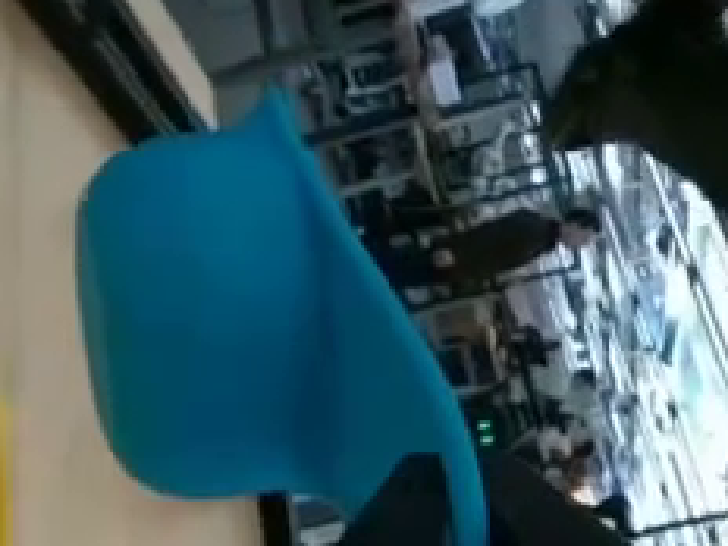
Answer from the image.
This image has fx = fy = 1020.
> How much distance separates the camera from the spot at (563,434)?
452.2 cm
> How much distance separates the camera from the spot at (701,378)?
440.7 cm
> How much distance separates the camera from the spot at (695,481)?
435.3 cm
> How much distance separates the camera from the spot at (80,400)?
43.4 cm
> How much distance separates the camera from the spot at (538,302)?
463.7 cm
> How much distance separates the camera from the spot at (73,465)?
41.1 cm
